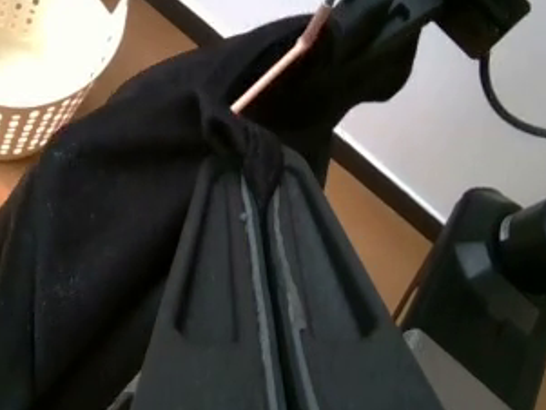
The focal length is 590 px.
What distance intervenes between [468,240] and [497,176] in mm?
1061

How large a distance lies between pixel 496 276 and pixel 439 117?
999 millimetres

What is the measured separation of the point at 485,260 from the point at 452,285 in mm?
49

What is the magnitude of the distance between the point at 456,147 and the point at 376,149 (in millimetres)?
221

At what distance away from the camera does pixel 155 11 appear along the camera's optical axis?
161.1cm

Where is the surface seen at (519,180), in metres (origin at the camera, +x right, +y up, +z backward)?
(0.636, 0.065, -1.600)

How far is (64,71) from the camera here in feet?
4.35

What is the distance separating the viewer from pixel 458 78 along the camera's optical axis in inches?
57.17

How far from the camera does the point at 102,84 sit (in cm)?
144.2

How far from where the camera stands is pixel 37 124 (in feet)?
3.60

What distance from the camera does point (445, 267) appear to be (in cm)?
61.0

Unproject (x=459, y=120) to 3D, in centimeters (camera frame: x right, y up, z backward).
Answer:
(46.6, 21.5, -153.5)

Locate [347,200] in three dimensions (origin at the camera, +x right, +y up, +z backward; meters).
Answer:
(0.214, 0.015, -1.774)

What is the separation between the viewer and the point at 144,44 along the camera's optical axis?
1.55 m

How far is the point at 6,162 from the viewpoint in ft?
4.14

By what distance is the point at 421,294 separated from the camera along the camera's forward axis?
0.59 m
